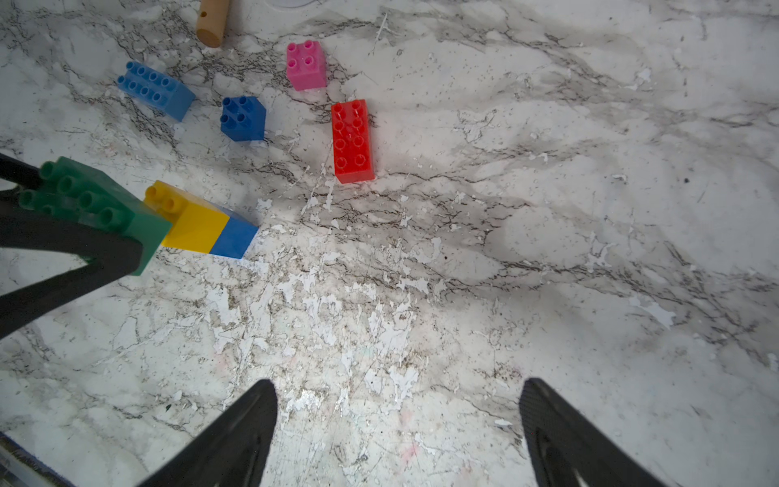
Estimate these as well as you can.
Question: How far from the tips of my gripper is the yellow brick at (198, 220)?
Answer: 17.0 cm

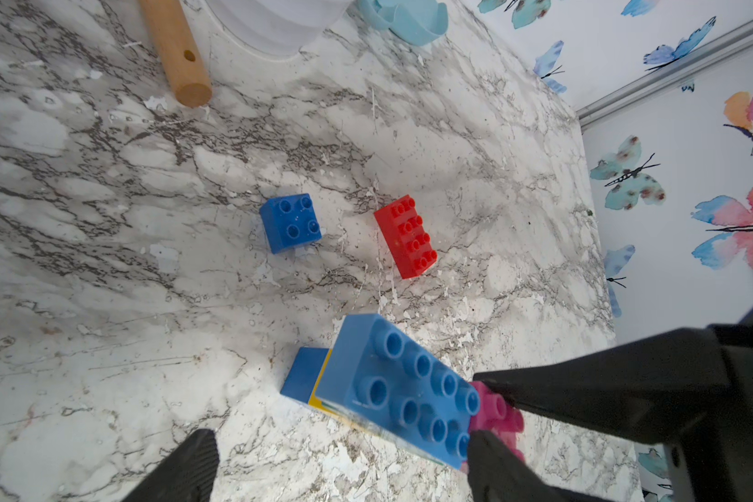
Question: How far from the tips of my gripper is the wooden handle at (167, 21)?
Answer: 22.4 cm

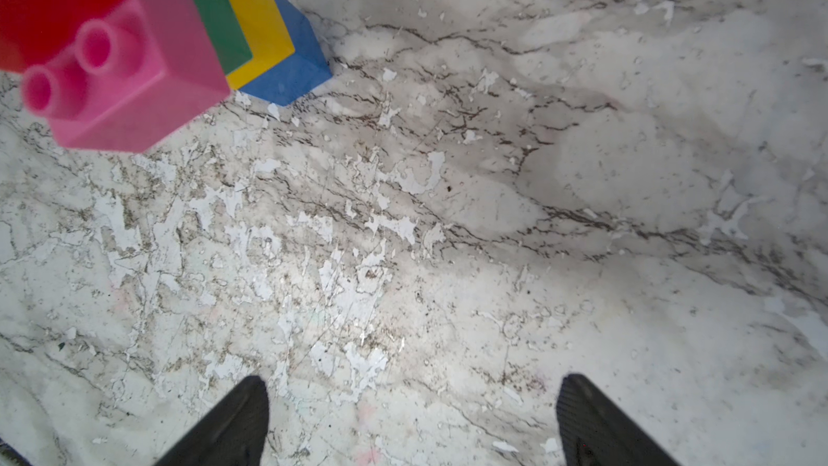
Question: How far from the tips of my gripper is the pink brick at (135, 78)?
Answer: 9.3 cm

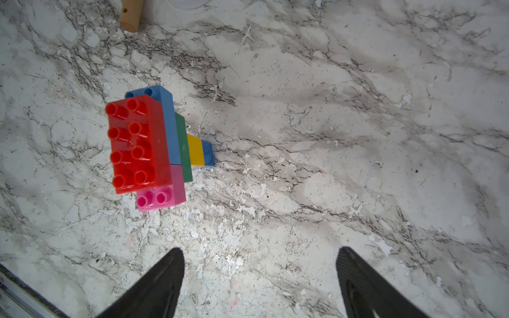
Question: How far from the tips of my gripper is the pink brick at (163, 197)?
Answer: 9.1 cm

